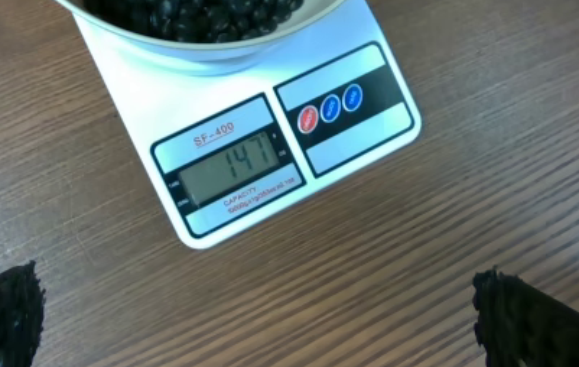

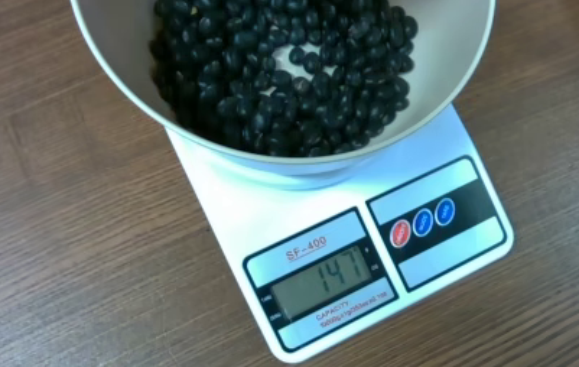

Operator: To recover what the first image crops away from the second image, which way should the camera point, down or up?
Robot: up
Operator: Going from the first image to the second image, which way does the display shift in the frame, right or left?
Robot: right
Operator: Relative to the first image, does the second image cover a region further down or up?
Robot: up
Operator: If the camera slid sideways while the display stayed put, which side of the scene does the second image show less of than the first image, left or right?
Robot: right
